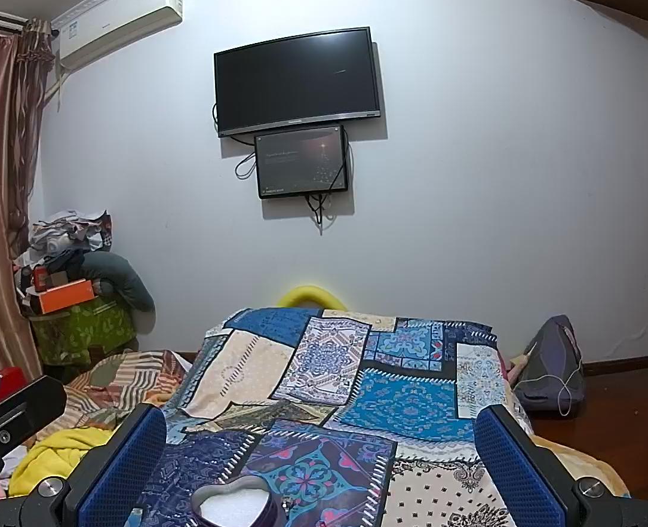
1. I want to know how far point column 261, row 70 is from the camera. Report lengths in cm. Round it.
It's roughly 149 centimeters from the lens.
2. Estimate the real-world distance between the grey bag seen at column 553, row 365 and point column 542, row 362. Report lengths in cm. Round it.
approx 5 centimeters
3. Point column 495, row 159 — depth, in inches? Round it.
The depth is 58 inches.
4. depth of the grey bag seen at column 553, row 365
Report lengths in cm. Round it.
Looks like 131 centimeters.
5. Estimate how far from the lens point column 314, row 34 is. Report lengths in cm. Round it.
Point column 314, row 34 sits about 143 centimeters away.
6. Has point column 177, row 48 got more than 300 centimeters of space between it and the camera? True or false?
false
